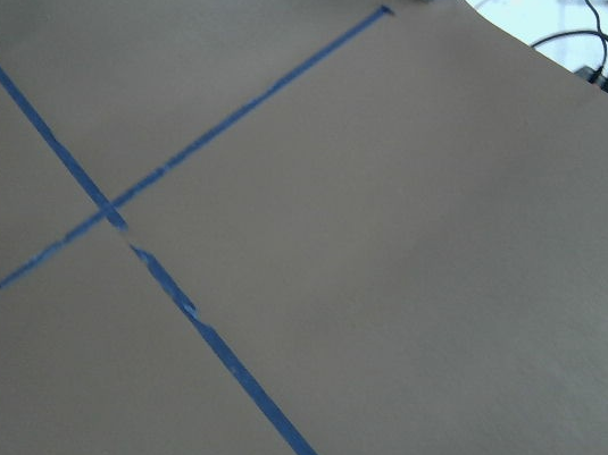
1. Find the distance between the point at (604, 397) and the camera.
Around 0.36 meters
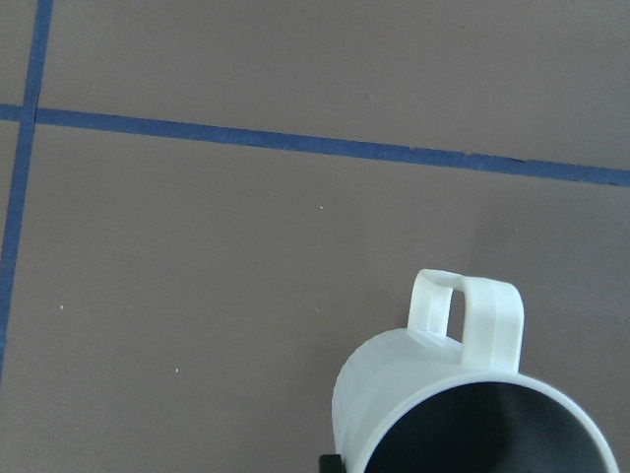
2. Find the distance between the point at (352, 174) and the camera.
Around 0.27 meters
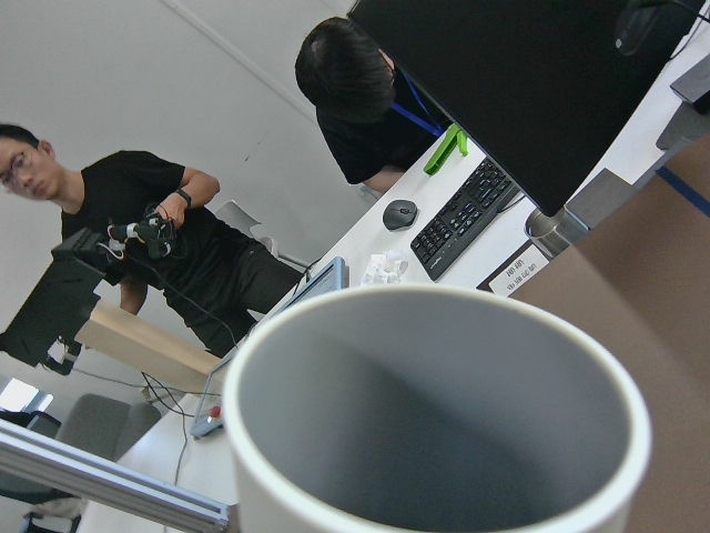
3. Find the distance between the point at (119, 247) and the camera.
Around 1.28 meters
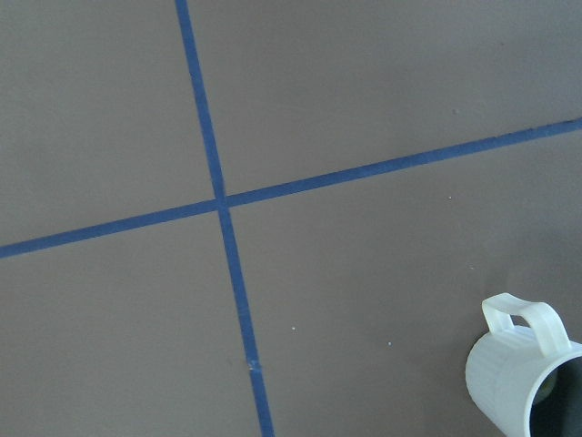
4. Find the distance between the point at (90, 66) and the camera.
Around 0.36 meters
